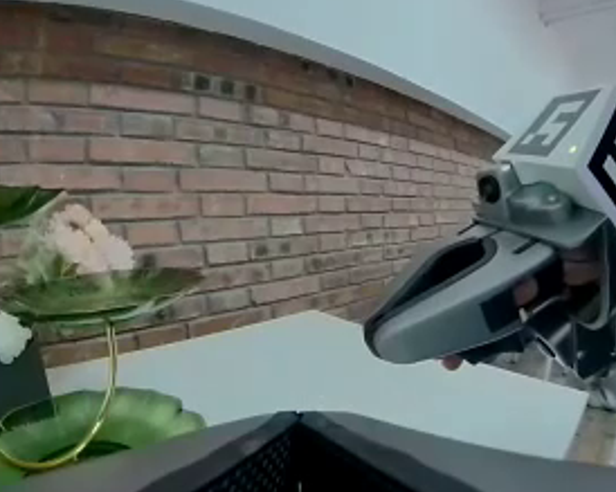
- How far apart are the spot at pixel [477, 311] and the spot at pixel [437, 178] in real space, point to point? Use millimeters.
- Around 1401 millimeters, point to point.
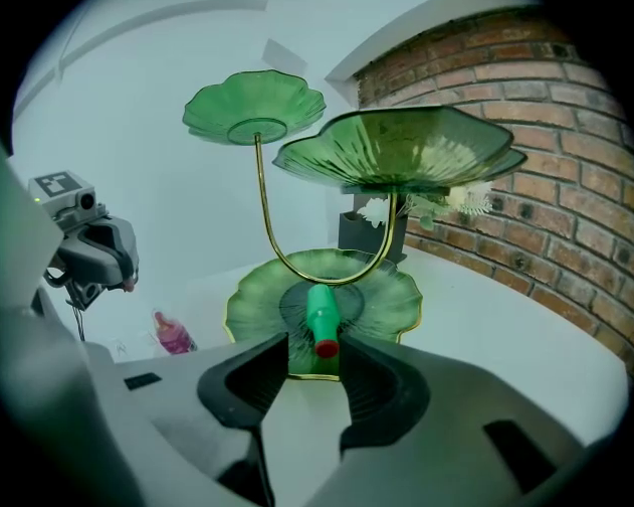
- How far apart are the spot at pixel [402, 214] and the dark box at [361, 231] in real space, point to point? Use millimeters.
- Around 96 millimeters, point to point.
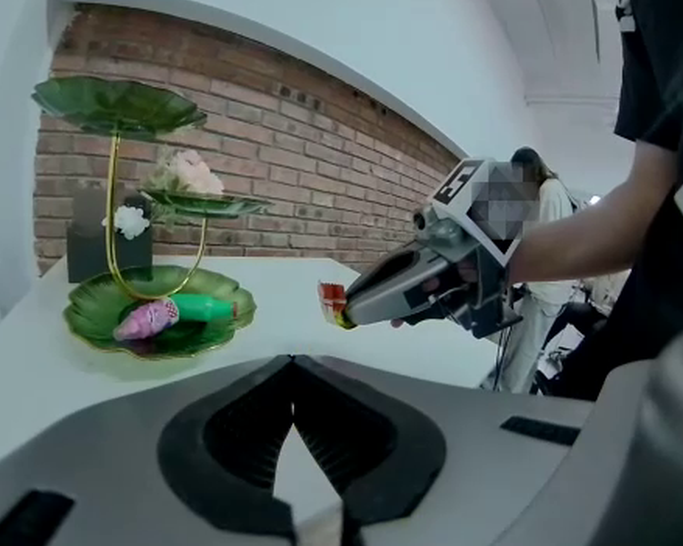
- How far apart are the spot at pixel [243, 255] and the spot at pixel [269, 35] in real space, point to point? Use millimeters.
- Around 705 millimeters, point to point.
